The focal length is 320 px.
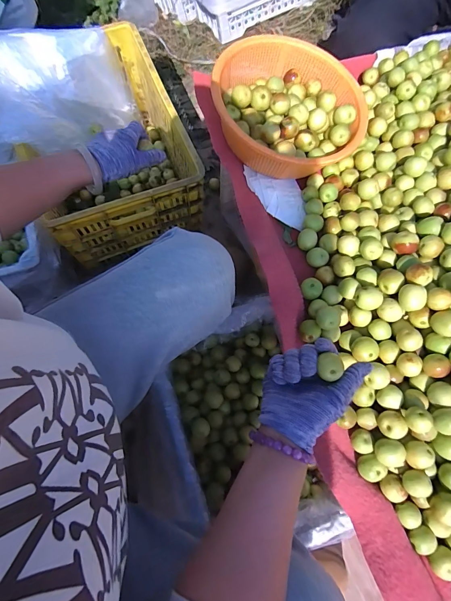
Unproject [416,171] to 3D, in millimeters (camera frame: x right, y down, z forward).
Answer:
(318, -215, 540)

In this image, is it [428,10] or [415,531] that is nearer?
[415,531]

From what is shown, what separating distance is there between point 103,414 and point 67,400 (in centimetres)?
4.5

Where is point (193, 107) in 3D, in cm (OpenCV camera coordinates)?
(-11.3, -67.9, 114.2)

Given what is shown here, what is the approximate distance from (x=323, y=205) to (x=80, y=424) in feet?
1.650

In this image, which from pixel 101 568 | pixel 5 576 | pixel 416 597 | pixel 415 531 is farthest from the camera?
pixel 415 531

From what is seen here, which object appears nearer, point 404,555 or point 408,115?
point 404,555

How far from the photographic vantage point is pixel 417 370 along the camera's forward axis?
43.0 centimetres

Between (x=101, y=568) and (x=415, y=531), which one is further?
(x=415, y=531)

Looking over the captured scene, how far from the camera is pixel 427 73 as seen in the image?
0.636 meters

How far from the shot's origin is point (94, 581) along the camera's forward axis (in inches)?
7.76

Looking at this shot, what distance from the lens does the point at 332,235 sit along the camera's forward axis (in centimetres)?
54.2

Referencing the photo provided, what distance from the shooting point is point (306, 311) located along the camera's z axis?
0.510m

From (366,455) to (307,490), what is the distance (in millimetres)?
217

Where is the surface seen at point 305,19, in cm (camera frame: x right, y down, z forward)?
(30.4, -107.3, 123.6)

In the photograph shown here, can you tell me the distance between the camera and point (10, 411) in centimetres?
20.6

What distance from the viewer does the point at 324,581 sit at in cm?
34.9

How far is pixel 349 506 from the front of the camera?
431 millimetres

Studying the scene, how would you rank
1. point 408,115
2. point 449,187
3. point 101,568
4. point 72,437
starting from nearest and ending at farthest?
point 101,568 < point 72,437 < point 449,187 < point 408,115

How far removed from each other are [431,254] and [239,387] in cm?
41.8

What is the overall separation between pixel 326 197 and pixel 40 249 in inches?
23.39

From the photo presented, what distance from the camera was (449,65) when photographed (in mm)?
683

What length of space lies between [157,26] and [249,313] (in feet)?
4.405
